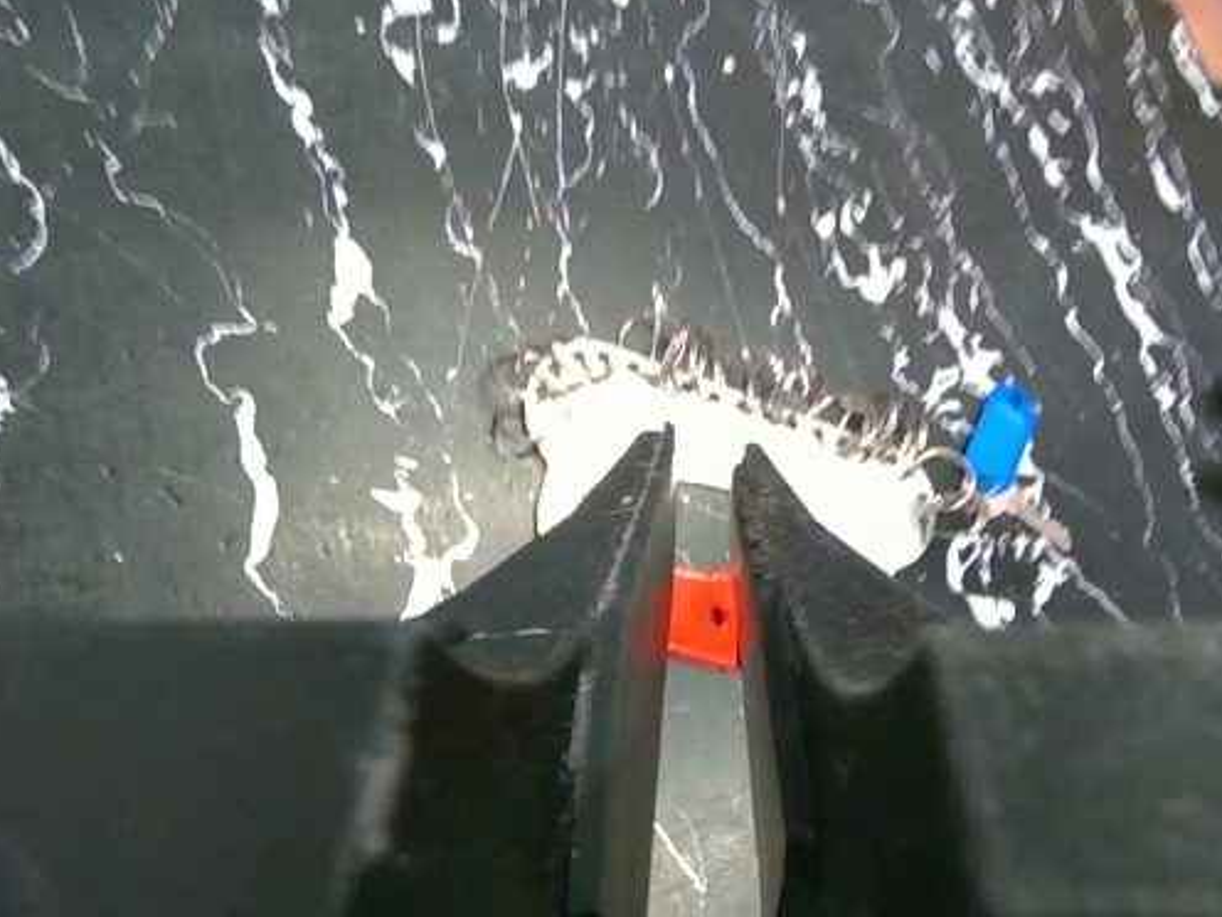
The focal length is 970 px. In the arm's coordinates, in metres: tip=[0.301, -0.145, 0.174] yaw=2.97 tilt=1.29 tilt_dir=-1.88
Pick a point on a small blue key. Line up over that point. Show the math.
Small blue key: at (1006, 425)
Spot straight below the gripper: (488, 580)
Error right in the picture ~ 0.190 m
Error up in the picture ~ 0.068 m
Picture right, in the arm's axes = (cos(yaw), sin(yaw)) = (cos(2.97), sin(2.97)) = (-0.985, 0.171)
Picture up, in the arm's axes = (-sin(yaw), cos(yaw)) = (-0.171, -0.985)
Move = error right * picture right + error up * picture up = 0.190 * (-0.985, 0.171) + 0.068 * (-0.171, -0.985) = (-0.199, -0.034) m
New position = tip + move = (0.301, -0.145) + (-0.199, -0.034) = (0.102, -0.179) m
Distance to move = sqrt((-0.199)**2 + (-0.034)**2) = 0.202 m
Lined up already (within 0.02 m)? 0.202 >= 0.02, so no
